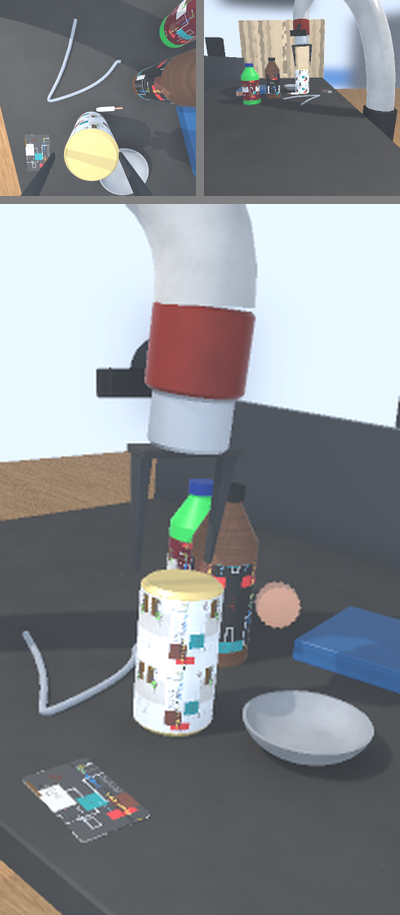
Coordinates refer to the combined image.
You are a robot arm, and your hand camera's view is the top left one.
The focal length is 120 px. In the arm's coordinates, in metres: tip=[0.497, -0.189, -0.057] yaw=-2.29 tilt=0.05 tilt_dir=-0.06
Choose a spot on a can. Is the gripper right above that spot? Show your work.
Can: at (91, 149)
Going straight down, the gripper lands at: (87, 150)
Offset right in the image ≈ 0.005 m
Offset up in the image ≈ 0.002 m
Image right, in the arm's axes = (cos(yaw), sin(yaw)) = (cos(-2.29), sin(-2.29)) = (-0.659, -0.752)
Image up, in the arm's axes = (-sin(yaw), cos(yaw)) = (0.752, -0.659)
Move = offset right × image right + offset up × image up = 0.005 × (-0.659, -0.752) + 0.002 × (0.752, -0.659) = (-0.002, -0.005) m
Goal = tip + move = (0.497, -0.189) + (-0.002, -0.005) = (0.495, -0.194) m
Distance to move = √((-0.002)² + (-0.005)²) = 0.005 m
Lined up (within 0.02 m)? 0.005 < 0.02, so yes
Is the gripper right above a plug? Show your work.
Plug: at (107, 108)
Going straight down, the gripper lands at: (87, 150)
Offset right in the image ≈ 0.039 m
Offset up in the image ≈ 0.031 m
Image right, in the arm's axes = (cos(yaw), sin(yaw)) = (cos(-2.29), sin(-2.29)) = (-0.659, -0.752)
Image up, in the arm's axes = (-sin(yaw), cos(yaw)) = (0.752, -0.659)
Move = offset right × image right + offset up × image up = 0.039 × (-0.659, -0.752) + 0.031 × (0.752, -0.659) = (-0.002, -0.050) m
Goal = tip + move = (0.497, -0.189) + (-0.002, -0.050) = (0.495, -0.239) m
Distance to move = √((-0.002)² + (-0.050)²) = 0.050 m
Lined up (within 0.02 m)? 0.050 ≥ 0.02, so no
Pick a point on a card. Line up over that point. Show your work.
Card: at (36, 151)
Going straight down, the gripper lands at: (87, 150)
Offset right in the image ≈ -0.115 m
Offset up in the image ≈ -0.066 m
Image right, in the arm's axes = (cos(yaw), sin(yaw)) = (cos(-2.29), sin(-2.29)) = (-0.659, -0.752)
Image up, in the arm's axes = (-sin(yaw), cos(yaw)) = (0.752, -0.659)
Move = offset right × image right + offset up × image up = -0.115 × (-0.659, -0.752) + (-0.066) × (0.752, -0.659) = (0.026, 0.130) m
Goal = tip + move = (0.497, -0.189) + (0.026, 0.130) = (0.523, -0.059) m
Distance to move = √(0.026² + 0.130²) = 0.133 m
Already lined up (within 0.02 m)? 0.133 ≥ 0.02, so no
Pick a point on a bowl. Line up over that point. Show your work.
Bowl: at (119, 177)
Going straight down, the gripper lands at: (87, 150)
Offset right in the image ≈ 0.069 m
Offset up in the image ≈ -0.124 m
Image right, in the arm's axes = (cos(yaw), sin(yaw)) = (cos(-2.29), sin(-2.29)) = (-0.659, -0.752)
Image up, in the arm's axes = (-sin(yaw), cos(yaw)) = (0.752, -0.659)
Move = offset right × image right + offset up × image up = 0.069 × (-0.659, -0.752) + (-0.124) × (0.752, -0.659) = (-0.139, 0.030) m
Goal = tip + move = (0.497, -0.189) + (-0.139, 0.030) = (0.358, -0.159) m
Distance to move = √((-0.139)² + 0.030²) = 0.142 m
Already lined up (within 0.02 m)? 0.142 ≥ 0.02, so no
